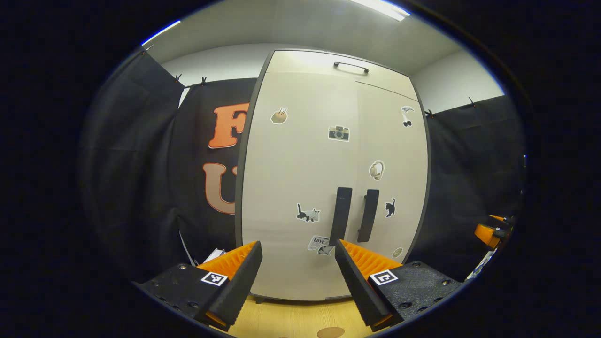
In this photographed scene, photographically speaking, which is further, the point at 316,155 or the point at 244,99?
the point at 244,99

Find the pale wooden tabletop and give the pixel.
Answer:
[296,319]

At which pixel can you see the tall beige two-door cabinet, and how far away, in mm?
(328, 178), 317 mm

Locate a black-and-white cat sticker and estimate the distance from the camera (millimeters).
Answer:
[307, 213], 314 millimeters

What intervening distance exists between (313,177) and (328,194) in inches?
2.13

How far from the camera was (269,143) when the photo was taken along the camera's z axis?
1.051 feet

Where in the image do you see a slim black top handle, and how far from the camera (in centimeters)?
(351,66), 35.2 centimeters

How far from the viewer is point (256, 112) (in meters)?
0.323

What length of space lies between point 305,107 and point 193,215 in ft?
3.005

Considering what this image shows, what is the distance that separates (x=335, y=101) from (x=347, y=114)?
5.1cm

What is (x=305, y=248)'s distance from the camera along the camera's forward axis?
0.311 metres

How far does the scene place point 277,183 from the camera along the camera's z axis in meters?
0.317

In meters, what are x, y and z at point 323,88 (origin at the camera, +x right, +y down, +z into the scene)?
(0.062, -0.245, 0.331)

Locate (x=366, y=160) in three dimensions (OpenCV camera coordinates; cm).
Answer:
(15.6, -2.7, 32.1)

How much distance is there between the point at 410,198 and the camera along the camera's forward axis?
315 millimetres

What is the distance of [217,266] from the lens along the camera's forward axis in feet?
0.258

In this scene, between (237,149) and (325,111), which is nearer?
(325,111)

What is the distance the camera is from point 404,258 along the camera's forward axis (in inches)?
12.09

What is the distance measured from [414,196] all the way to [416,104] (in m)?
0.331

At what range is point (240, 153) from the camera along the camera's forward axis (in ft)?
1.047
